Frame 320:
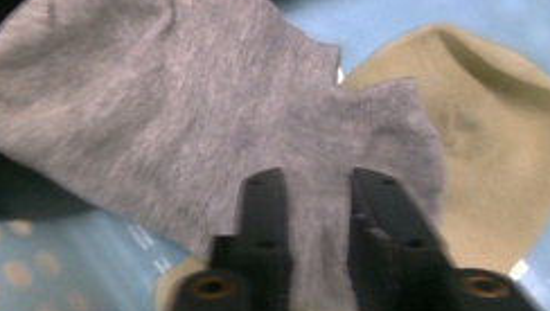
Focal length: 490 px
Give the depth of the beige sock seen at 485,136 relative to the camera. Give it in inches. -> 6.1
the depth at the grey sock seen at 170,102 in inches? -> 6.2
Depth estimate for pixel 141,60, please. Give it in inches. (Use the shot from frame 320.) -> 6.2
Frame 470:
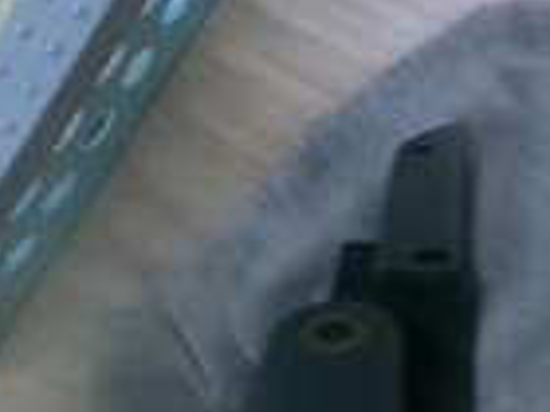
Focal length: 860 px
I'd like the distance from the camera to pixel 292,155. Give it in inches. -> 7.8
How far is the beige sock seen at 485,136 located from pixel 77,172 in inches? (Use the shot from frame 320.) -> 5.0
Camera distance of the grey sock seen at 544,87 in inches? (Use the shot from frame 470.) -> 7.0
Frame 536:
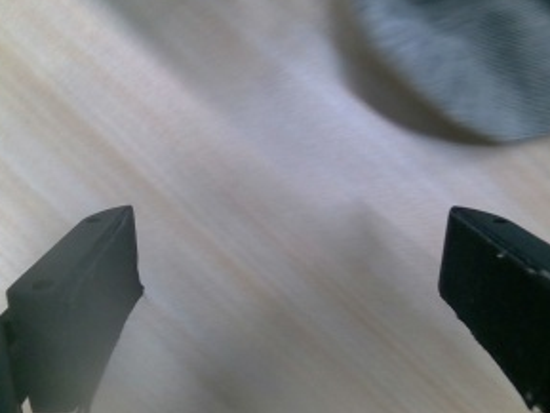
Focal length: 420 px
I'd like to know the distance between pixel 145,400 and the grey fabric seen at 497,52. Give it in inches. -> 6.0
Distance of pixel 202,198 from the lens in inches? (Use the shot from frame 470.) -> 8.0
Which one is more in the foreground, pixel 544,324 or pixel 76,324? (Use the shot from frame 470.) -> pixel 544,324
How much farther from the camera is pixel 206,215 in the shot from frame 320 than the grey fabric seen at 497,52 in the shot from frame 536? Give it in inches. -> 1.3
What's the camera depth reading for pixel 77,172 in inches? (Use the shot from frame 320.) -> 5.9
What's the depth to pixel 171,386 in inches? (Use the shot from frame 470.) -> 8.2
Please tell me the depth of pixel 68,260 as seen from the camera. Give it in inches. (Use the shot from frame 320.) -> 6.2
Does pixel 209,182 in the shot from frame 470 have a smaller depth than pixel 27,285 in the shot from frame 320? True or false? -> false
